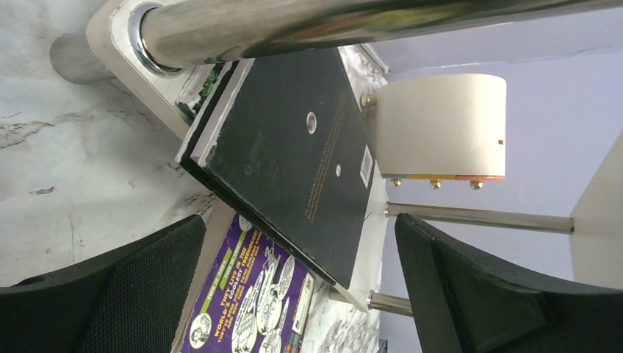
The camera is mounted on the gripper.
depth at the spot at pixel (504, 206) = 75.5 cm.
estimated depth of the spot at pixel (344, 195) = 27.0 cm.
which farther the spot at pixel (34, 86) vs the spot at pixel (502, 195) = The spot at pixel (502, 195).
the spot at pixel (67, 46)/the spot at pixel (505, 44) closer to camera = The spot at pixel (67, 46).
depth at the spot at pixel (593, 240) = 38.0 cm.
